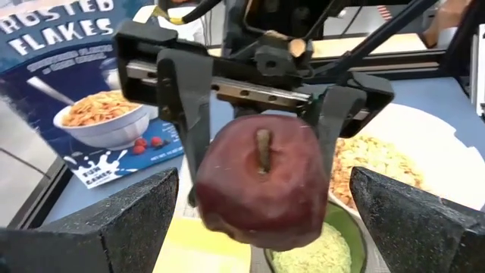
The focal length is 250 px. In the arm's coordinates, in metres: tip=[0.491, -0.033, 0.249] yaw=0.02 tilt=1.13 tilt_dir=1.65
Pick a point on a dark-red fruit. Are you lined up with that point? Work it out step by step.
Dark-red fruit: pixel (261, 185)
Spot straight below the gripper: (267, 181)
Gap right in the image: about -0.001 m
Gap up in the image: about -0.009 m
Image right, in the arm's axes = (cos(yaw), sin(yaw)) = (cos(0.02), sin(0.02)) = (1.000, 0.020)
Image up, in the arm's axes = (-sin(yaw), cos(yaw)) = (-0.020, 1.000)
Move = gap right * image right + gap up * image up = -0.001 * (1.000, 0.020) + (-0.009) * (-0.020, 1.000) = (-0.001, -0.009) m
Target = tip + move = (0.491, -0.033) + (-0.001, -0.009) = (0.490, -0.042) m
Distance to move = sqrt((-0.001)^2 + (-0.009)^2) = 0.009 m
Lined up (within 0.02 m)? 0.009 < 0.02, so yes
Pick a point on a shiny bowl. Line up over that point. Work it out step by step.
Shiny bowl: pixel (339, 218)
Spot straight below the gripper: (267, 181)
Gap right in the image: about 0.064 m
Gap up in the image: about 0.050 m (measured parallel to the ground, though from here the point appears below the landing spot)
Image right, in the arm's axes = (cos(yaw), sin(yaw)) = (cos(0.02), sin(0.02)) = (1.000, 0.020)
Image up, in the arm's axes = (-sin(yaw), cos(yaw)) = (-0.020, 1.000)
Move = gap right * image right + gap up * image up = 0.064 * (1.000, 0.020) + 0.050 * (-0.020, 1.000) = (0.063, 0.051) m
Target = tip + move = (0.491, -0.033) + (0.063, 0.051) = (0.554, 0.018) m
Distance to move = sqrt(0.063^2 + 0.051^2) = 0.081 m
Lined up before the move (within 0.02 m)? 0.081 >= 0.02, so no
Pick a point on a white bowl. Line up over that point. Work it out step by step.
White bowl: pixel (111, 135)
Spot straight below the gripper: (267, 181)
Gap right in the image: about -0.233 m
Gap up in the image: about 0.201 m
Image right, in the arm's axes = (cos(yaw), sin(yaw)) = (cos(0.02), sin(0.02)) = (1.000, 0.020)
Image up, in the arm's axes = (-sin(yaw), cos(yaw)) = (-0.020, 1.000)
Move = gap right * image right + gap up * image up = -0.233 * (1.000, 0.020) + 0.201 * (-0.020, 1.000) = (-0.237, 0.196) m
Target = tip + move = (0.491, -0.033) + (-0.237, 0.196) = (0.254, 0.163) m
Distance to move = sqrt((-0.237)^2 + 0.196^2) = 0.308 m
Lined up before the move (within 0.02 m)? 0.308 >= 0.02, so no
